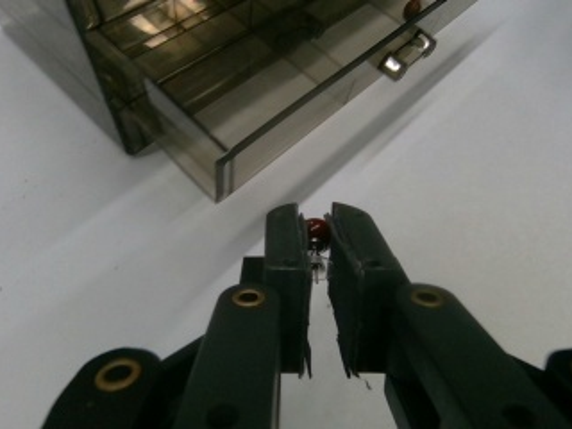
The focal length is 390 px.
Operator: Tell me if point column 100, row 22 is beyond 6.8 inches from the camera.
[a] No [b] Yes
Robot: [a]
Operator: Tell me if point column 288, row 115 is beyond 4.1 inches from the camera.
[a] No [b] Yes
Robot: [b]
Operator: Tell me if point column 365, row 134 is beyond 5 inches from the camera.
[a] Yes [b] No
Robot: [a]
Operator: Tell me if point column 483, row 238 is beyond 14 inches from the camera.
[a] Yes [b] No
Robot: [b]
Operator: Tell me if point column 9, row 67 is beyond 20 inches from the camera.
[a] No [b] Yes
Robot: [a]
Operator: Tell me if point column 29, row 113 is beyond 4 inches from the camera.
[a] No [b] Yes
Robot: [b]
